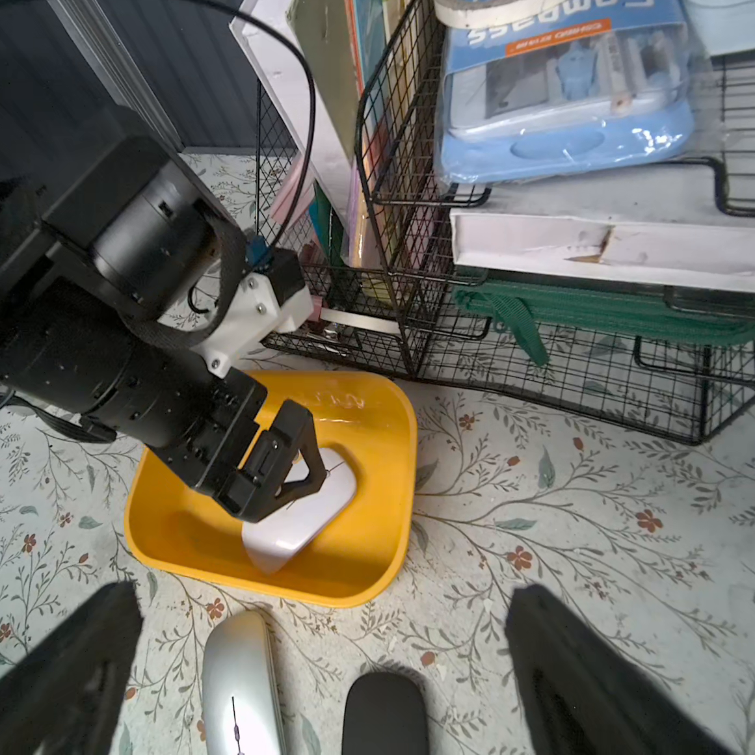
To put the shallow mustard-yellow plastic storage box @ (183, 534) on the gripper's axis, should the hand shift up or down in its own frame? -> down
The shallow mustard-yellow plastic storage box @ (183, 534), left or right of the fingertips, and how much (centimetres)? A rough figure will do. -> left by 13 centimeters
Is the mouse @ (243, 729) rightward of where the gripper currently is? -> no
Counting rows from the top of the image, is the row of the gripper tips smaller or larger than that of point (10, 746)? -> smaller
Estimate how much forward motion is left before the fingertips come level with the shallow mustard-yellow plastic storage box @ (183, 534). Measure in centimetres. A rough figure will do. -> 21 centimeters
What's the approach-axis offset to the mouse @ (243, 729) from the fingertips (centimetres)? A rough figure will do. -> 11 centimeters
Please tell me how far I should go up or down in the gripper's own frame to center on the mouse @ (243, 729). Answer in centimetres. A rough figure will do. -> down by 27 centimeters
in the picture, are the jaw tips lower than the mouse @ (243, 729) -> no
